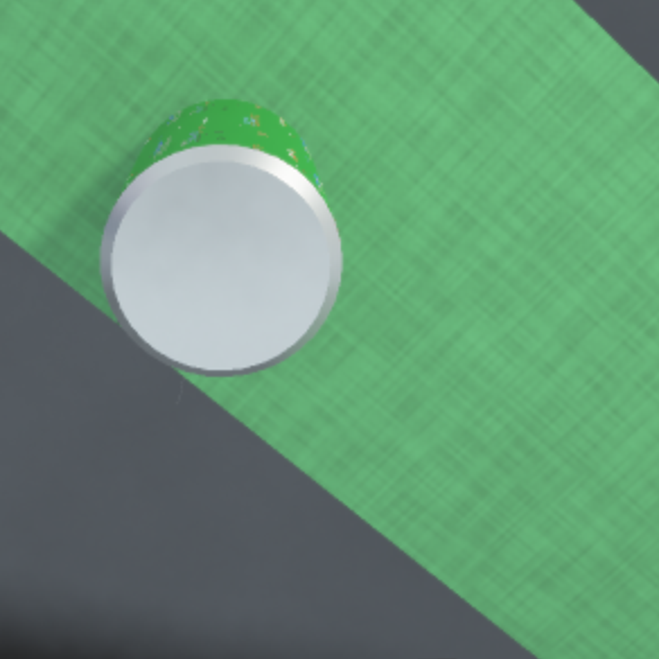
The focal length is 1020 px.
(1) What's the depth to pixel column 414, row 50? Report lengths in m.
Solution: Roughly 0.395 meters.
(2) Which lies at the greater depth: pixel column 253, row 414 or the can at column 222, row 242?
Solution: Pixel column 253, row 414 sits farther back.
(3) Pixel column 127, row 190 nearer to the lens than pixel column 637, row 601?
Solution: yes
(4) What's the camera depth reading for pixel column 238, row 1? Report lengths in m.
Solution: Its depth is about 0.382 meters.
